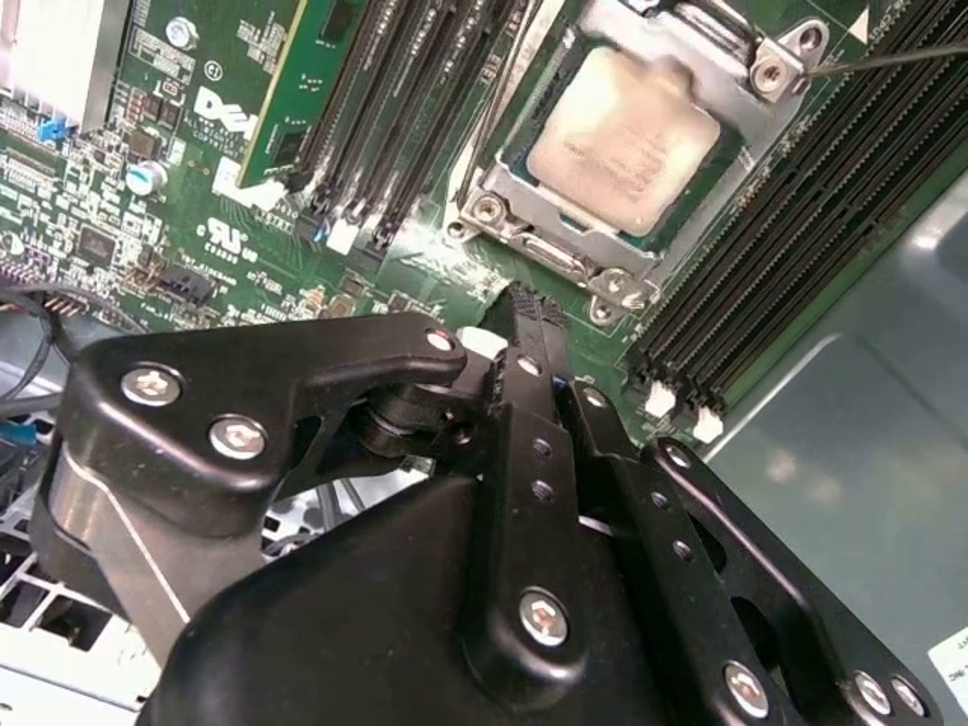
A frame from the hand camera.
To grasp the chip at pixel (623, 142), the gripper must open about 43 millimeters.
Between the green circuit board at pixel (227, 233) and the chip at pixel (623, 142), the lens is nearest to the chip.
